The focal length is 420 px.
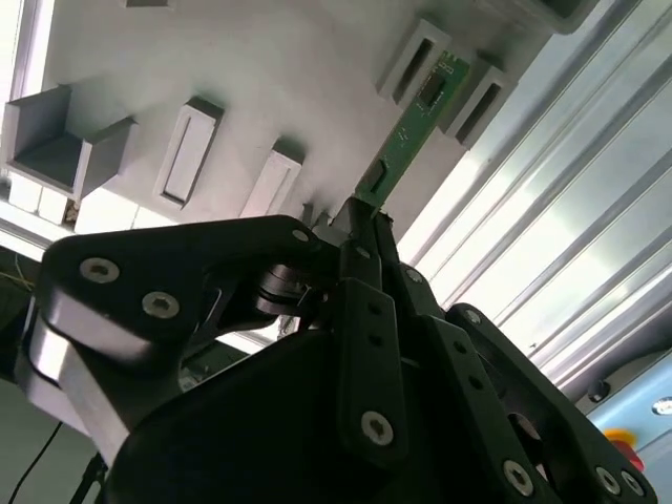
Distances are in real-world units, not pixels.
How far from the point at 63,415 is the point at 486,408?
0.08 meters

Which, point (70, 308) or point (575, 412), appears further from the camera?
point (575, 412)

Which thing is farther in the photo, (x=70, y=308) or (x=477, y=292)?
(x=477, y=292)

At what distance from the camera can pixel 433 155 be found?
219 mm

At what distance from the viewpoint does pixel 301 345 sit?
82 mm

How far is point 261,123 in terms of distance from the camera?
8.36 inches

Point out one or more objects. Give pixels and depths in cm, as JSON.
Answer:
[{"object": "ribbed aluminium table", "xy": [547, 210], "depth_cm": 24.2}, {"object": "grey holder tray", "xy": [189, 153], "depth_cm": 21.4}]

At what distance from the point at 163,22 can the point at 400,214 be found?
0.501ft

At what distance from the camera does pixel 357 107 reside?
0.679ft

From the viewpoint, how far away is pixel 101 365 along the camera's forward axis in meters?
0.07

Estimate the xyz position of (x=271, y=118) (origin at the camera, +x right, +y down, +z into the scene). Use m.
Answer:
(-0.032, -0.067, 0.211)

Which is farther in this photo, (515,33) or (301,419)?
(515,33)

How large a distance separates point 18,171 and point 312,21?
0.504 feet

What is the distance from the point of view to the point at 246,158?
0.730 ft

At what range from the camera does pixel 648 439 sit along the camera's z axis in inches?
11.22

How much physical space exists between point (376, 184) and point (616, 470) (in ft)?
0.37

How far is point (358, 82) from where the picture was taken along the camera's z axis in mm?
201

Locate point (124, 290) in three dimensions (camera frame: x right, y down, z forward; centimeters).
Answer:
(-3.6, 0.7, 7.1)
